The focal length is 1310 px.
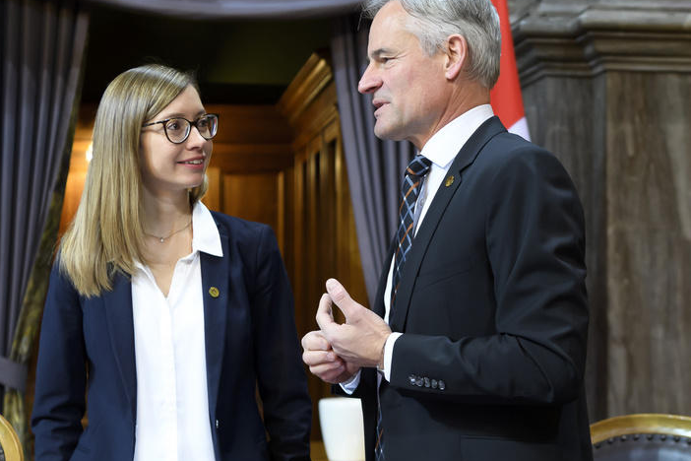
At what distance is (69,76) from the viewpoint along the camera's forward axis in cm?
502

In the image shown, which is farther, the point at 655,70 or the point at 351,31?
the point at 351,31

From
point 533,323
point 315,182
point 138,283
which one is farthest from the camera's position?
point 315,182

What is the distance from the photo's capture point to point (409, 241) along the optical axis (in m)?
1.88

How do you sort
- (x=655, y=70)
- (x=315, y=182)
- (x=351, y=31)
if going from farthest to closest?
(x=315, y=182) > (x=351, y=31) > (x=655, y=70)

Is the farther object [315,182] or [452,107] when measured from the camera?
[315,182]

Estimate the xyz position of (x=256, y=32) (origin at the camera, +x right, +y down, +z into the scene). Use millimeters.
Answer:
(-565, -1261, 8364)

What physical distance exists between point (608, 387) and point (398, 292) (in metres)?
2.71

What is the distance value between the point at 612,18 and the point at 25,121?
85.7 inches

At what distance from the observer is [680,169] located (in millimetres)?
4386

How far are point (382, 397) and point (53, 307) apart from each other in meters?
0.82

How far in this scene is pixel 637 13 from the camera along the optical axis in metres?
4.33

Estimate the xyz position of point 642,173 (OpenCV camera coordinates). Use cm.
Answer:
(100, -19, 439)

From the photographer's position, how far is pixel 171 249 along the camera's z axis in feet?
7.99

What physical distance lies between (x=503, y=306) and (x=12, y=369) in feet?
11.3

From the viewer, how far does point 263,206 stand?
33.4ft

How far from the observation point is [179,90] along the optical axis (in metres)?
2.42

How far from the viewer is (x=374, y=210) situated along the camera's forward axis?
5.24m

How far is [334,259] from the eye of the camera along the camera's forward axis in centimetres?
795

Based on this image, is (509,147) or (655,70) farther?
(655,70)

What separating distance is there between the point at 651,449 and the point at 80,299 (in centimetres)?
123

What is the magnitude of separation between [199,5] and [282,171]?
16.9 feet

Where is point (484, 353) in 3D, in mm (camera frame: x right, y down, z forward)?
(177, 156, 1667)
